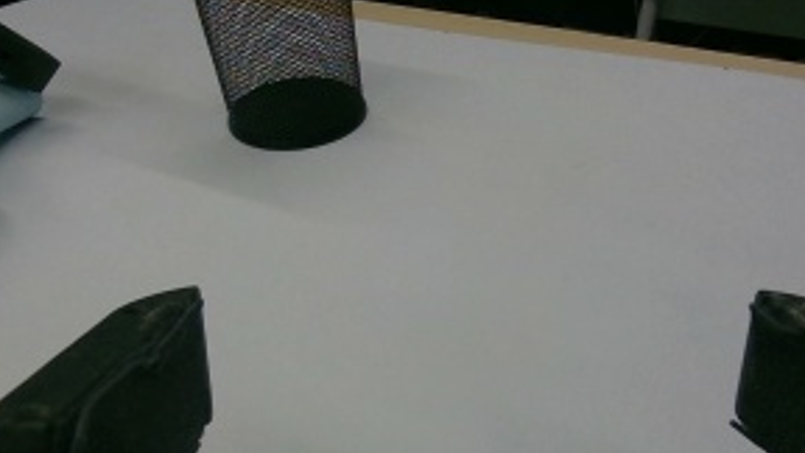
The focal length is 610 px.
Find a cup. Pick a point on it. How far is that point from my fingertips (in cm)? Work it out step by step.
Where the fingertips would meet: at (465, 311), depth ~ 11.2 cm
Cup: at (272, 1), depth ~ 28.8 cm
Ahead = object depth - fingertip depth = 28.8 - 11.2 = 17.6 cm
Right of the fingertips ~ -7.8 cm
Down from the fingertips ~ -13.7 cm
Straight-line distance = sqrt(ahead**2 + right**2 + down**2) = sqrt(17.6**2 + (-7.8)**2 + (-13.7)**2) = 23.6 cm
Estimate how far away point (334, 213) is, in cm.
29.4
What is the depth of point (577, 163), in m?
0.319
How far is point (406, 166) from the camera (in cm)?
32.5
